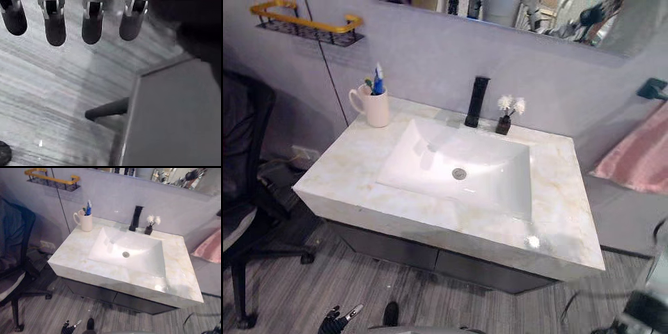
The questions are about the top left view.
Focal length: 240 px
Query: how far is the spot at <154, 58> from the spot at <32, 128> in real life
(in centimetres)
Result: Just about 46.3 centimetres.
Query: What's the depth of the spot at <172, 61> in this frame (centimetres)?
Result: 43.0 centimetres.
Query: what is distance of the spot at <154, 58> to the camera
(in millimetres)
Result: Roughly 839 millimetres.
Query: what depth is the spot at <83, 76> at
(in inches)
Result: I'd estimate 27.2 inches.
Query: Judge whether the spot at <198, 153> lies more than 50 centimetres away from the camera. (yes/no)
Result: No
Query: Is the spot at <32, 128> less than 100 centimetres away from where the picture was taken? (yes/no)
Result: Yes
